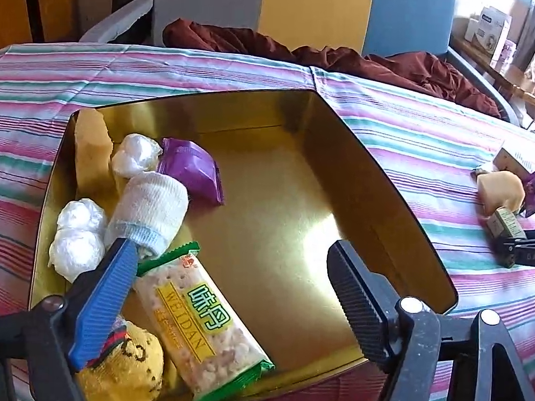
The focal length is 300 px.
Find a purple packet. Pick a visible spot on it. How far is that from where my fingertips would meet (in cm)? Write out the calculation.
Where the fingertips would meet: at (229, 237), depth ≈ 13.1 cm
Purple packet: at (191, 168), depth ≈ 26.0 cm
Ahead = object depth - fingertip depth = 26.0 - 13.1 = 12.9 cm
Right of the fingertips ≈ -3.3 cm
Down from the fingertips ≈ -2.7 cm
Total distance = √(ahead² + right² + down²) = √(12.9² + (-3.3)² + (-2.7)²) = 13.6 cm
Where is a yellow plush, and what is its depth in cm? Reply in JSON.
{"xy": [123, 371], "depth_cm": 11.7}
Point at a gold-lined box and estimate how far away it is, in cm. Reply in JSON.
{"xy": [282, 210], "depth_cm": 27.2}
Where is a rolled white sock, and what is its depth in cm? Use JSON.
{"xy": [155, 210], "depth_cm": 20.7}
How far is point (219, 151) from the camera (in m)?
0.326
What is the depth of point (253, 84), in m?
0.448
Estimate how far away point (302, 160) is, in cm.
32.4
